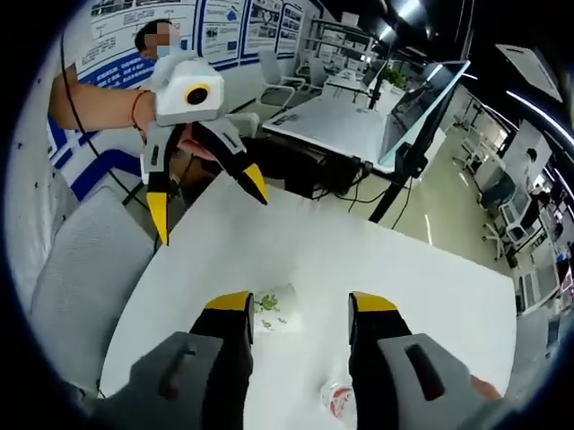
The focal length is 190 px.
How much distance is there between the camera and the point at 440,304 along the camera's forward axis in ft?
0.964

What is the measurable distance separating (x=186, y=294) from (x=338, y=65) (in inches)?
196.82

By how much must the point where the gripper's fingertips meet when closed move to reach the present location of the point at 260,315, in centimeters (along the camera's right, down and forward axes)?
(-5.8, 8.0, 8.1)

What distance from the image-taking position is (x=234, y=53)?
1.627 m

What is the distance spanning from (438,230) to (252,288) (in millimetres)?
1963

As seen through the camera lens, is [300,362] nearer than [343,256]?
Yes

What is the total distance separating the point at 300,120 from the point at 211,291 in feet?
1.216

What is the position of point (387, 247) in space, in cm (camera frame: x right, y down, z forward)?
(19.7, 8.5, 37.4)

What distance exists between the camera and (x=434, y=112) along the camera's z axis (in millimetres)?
292

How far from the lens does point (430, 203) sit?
1.770 meters

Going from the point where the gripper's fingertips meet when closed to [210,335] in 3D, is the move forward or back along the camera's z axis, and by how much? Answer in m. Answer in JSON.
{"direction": "back", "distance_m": 0.070}

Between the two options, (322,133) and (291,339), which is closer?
(291,339)

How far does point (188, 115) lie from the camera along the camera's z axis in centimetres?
15.9

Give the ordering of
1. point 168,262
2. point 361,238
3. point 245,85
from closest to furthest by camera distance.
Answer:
point 168,262 → point 361,238 → point 245,85

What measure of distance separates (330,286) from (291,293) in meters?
0.102

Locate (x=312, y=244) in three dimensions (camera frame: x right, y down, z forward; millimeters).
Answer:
(29, 67, 354)

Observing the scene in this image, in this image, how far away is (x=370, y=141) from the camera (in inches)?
13.94

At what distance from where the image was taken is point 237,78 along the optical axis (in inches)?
77.62

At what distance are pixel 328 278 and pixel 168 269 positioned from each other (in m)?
0.289

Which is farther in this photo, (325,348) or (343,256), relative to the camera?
(343,256)

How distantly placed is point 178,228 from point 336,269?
12.38 inches

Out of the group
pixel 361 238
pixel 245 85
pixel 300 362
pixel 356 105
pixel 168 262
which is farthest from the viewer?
pixel 245 85

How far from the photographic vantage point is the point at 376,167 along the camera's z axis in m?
0.297

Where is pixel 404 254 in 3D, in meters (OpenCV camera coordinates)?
(0.239, 0.103, 0.368)

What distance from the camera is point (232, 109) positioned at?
2.285m

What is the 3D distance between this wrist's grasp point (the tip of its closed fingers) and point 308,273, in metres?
0.195

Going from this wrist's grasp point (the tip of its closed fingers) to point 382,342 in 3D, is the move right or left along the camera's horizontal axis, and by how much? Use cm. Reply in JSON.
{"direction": "right", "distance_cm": 2.2}
